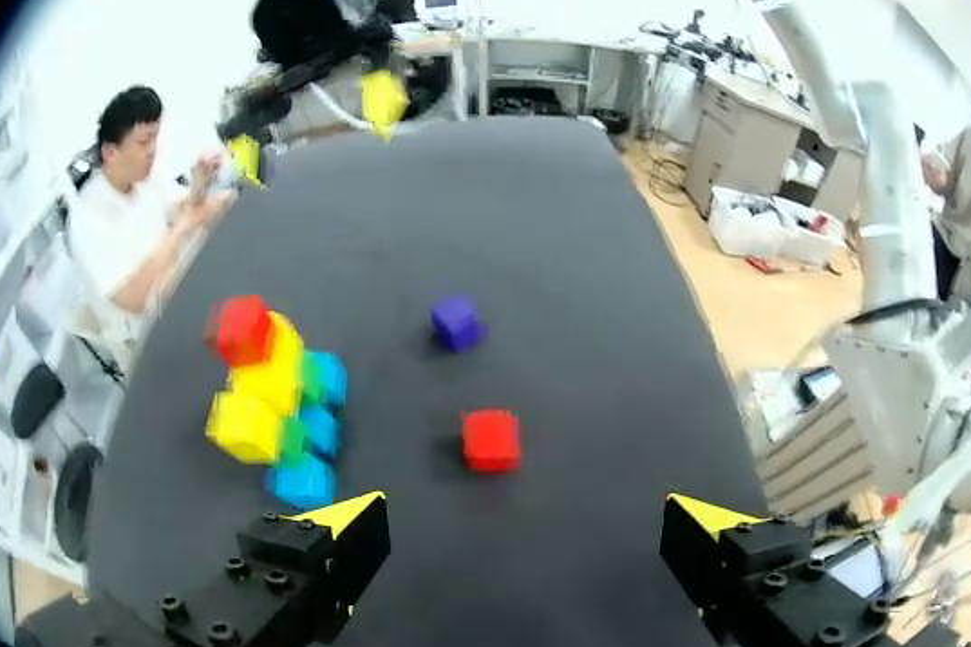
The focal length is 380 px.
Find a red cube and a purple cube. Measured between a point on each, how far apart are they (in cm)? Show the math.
Red cube: at (492, 443), depth ≈ 24.3 cm
Purple cube: at (460, 329), depth ≈ 29.7 cm
Gap in the image plane ≈ 8.4 cm
Depth gap = 29.7 - 24.3 = 5.4 cm
Total distance = √(gap in the image plane² + depth gap²) = √(8.4² + 5.4²) = 10.0 cm
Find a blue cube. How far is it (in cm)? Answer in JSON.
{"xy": [302, 483], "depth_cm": 21.6}
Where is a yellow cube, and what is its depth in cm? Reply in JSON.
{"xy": [243, 425], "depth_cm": 17.6}
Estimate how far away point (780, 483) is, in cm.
54.2
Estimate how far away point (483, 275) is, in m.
0.37
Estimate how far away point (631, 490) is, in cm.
25.5
